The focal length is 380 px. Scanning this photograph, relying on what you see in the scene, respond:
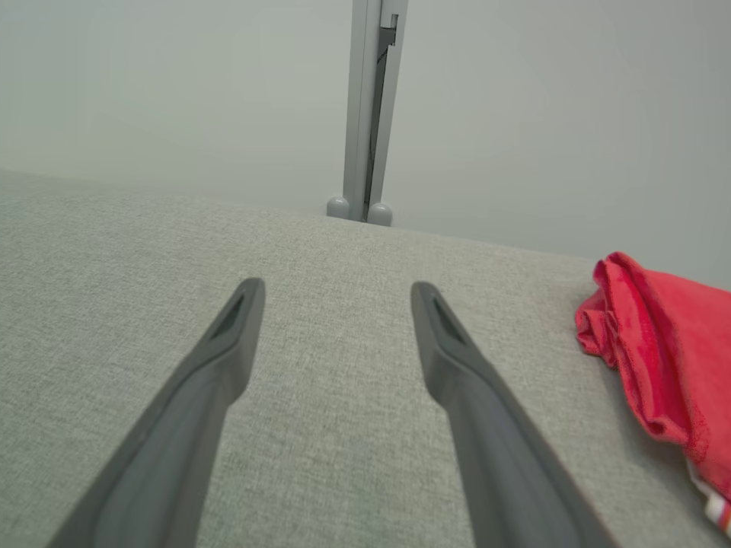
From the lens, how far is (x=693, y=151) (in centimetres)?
47.1

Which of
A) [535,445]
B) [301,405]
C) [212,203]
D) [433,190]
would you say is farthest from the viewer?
[433,190]

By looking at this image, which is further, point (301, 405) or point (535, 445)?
point (301, 405)

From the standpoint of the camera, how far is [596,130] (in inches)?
18.92

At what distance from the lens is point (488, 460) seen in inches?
2.58

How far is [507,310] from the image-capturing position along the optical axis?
0.238 metres

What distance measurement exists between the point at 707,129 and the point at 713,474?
49.0cm

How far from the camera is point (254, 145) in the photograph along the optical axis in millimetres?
585

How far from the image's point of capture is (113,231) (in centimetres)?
26.8

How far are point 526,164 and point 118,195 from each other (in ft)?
1.634

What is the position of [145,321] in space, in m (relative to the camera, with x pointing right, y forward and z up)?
(-0.120, 0.194, -0.026)

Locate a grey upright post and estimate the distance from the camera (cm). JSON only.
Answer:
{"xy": [367, 114], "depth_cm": 53.2}

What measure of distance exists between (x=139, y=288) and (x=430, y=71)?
0.436 metres

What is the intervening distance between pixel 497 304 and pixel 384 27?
15.95 inches

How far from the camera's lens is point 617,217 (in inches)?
21.22

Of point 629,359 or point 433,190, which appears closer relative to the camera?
point 629,359

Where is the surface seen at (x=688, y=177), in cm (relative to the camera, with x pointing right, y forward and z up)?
(41.5, 49.0, 12.4)

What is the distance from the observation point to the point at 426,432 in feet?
0.534
